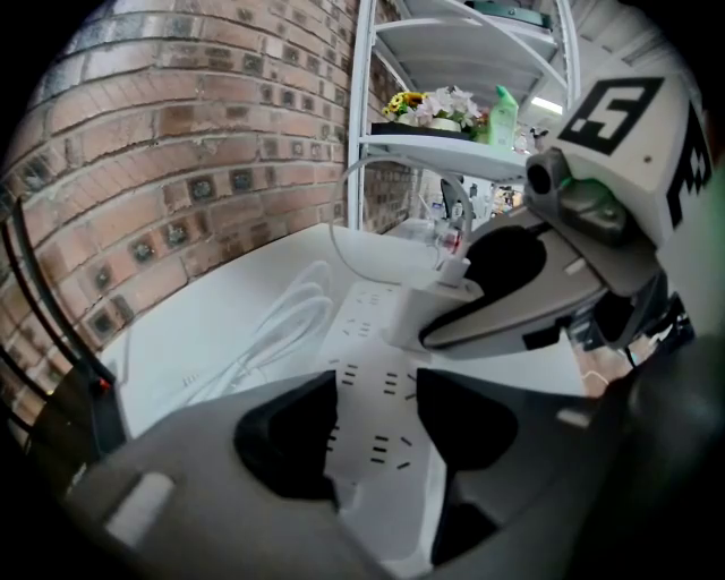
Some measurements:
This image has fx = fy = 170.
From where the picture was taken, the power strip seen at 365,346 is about 14.8 cm away.
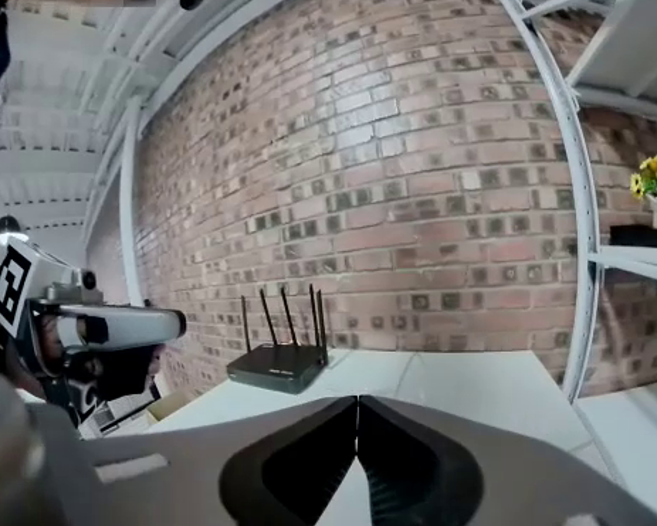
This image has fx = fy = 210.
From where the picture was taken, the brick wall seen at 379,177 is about 55.7 cm away.
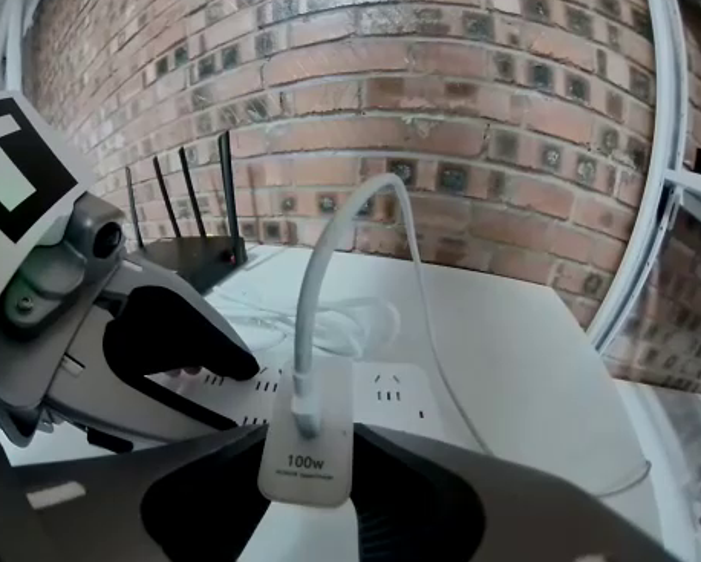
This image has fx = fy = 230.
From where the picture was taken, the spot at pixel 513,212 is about 34.0 cm away.
